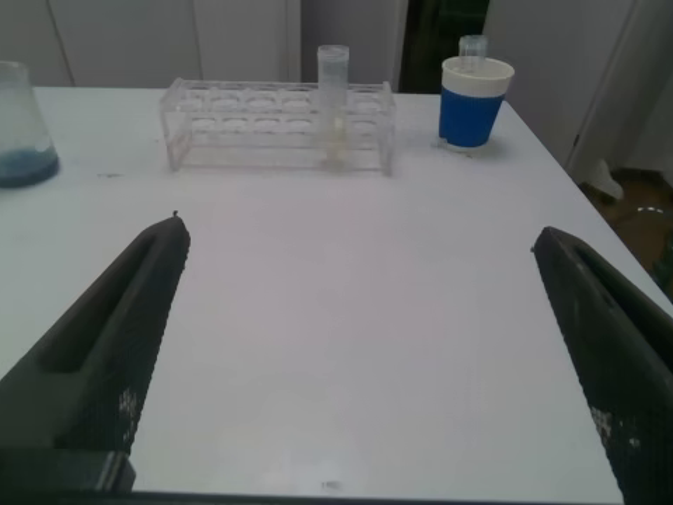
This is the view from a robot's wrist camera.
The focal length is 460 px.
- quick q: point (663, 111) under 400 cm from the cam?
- yes
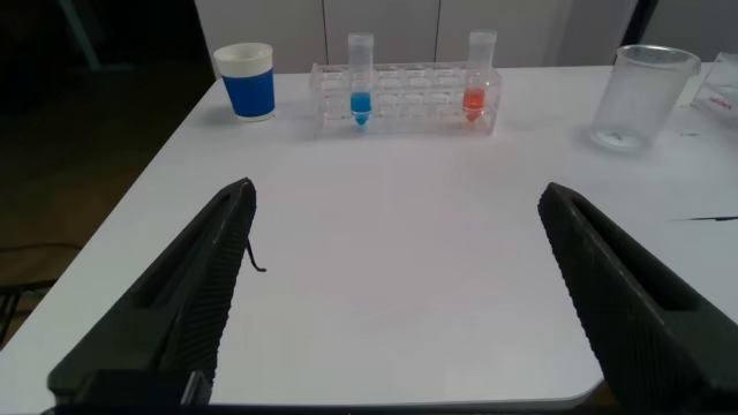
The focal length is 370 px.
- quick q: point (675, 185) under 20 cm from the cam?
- no
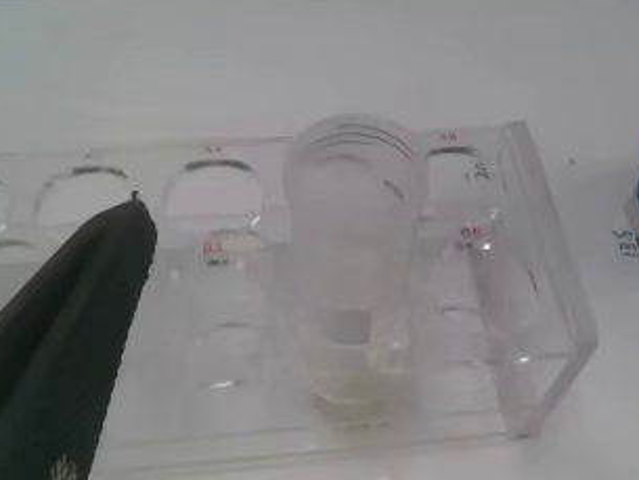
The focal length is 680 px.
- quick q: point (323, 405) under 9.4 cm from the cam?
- no
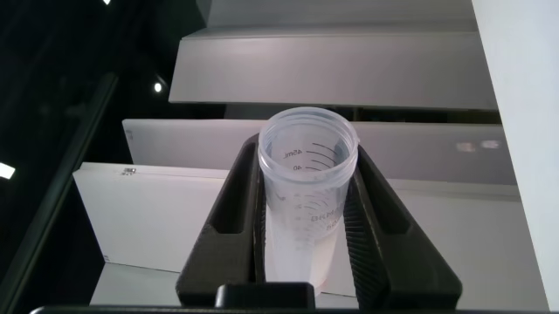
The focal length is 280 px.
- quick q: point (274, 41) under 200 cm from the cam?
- yes
